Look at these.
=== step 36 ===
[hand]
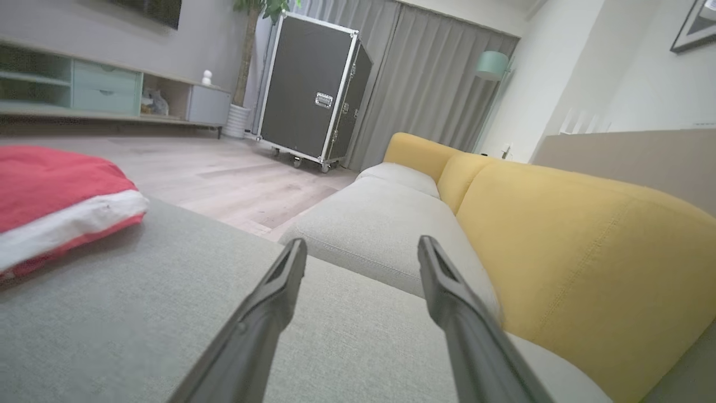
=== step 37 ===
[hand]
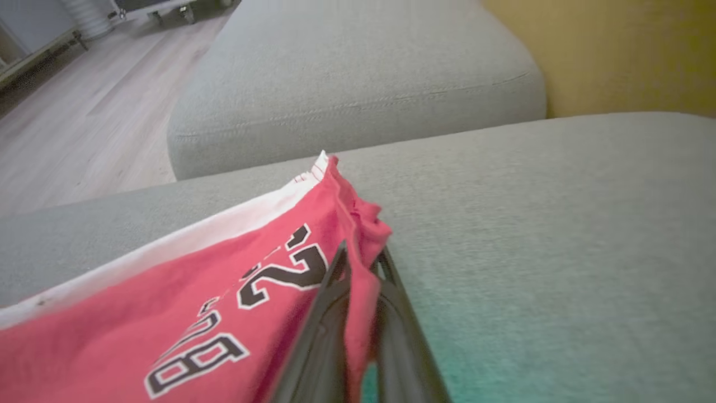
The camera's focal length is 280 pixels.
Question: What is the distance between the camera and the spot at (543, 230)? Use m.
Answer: About 0.16 m from the camera.

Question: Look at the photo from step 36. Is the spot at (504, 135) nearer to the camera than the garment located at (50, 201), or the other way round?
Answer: It's the garment located at (50, 201).

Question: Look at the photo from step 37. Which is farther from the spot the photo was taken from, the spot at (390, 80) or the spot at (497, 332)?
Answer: The spot at (390, 80) is farther.

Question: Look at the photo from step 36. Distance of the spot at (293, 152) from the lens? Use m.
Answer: The camera is 2.69 m from the spot at (293, 152).

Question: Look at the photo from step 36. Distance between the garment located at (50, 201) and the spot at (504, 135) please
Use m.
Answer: My estimate is 2.68 m.

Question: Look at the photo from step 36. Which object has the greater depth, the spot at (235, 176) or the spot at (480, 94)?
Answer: The spot at (480, 94), it's more distant.

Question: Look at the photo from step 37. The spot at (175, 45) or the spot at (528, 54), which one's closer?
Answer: That's the spot at (528, 54).

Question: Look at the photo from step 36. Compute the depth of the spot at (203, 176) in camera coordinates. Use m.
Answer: I'd say 1.75 m.

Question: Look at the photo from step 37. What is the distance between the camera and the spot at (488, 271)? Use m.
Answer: The spot at (488, 271) sits about 0.14 m away.

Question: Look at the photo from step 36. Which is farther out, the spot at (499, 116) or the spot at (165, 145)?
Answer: The farther one is the spot at (499, 116).

